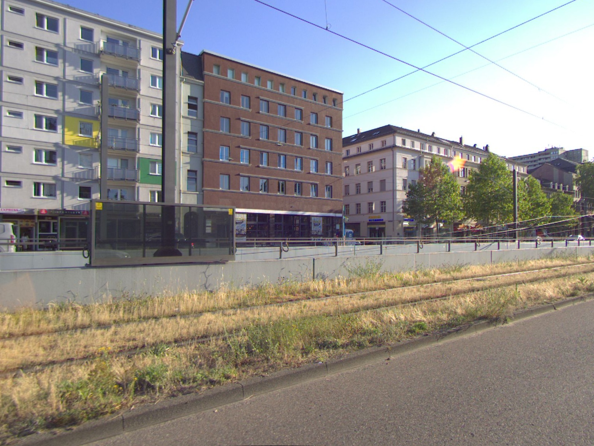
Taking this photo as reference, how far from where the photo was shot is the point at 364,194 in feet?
210

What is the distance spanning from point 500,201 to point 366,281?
58.2 meters

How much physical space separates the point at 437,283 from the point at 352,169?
58.0 meters

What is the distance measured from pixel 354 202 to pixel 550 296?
5880 centimetres

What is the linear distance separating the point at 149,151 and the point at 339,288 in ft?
106

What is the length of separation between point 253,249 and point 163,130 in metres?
8.42

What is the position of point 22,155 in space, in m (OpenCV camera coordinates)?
(-23.05, -5.43, 29.47)

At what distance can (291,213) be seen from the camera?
48.4 meters

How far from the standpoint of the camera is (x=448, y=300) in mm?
7002

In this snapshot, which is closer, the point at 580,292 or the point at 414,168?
the point at 580,292

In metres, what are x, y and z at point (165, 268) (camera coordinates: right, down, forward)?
(-2.77, 0.91, 7.52)

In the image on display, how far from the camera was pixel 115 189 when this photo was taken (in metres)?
38.8

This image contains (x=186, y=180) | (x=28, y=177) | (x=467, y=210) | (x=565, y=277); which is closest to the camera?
(x=565, y=277)

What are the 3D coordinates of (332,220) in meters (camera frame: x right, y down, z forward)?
(4.83, -0.28, 50.73)

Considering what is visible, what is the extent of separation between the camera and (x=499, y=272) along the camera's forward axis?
481 inches

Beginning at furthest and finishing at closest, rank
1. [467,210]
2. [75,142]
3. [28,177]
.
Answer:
1. [467,210]
2. [75,142]
3. [28,177]

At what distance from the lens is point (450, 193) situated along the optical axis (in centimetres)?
5589

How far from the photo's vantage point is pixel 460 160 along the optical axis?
69.6m

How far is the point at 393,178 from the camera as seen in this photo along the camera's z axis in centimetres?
5933

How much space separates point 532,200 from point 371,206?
3095cm

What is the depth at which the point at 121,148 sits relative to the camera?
33.8 meters

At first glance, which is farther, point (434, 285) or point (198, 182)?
point (198, 182)

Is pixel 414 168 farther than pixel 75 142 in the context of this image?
Yes
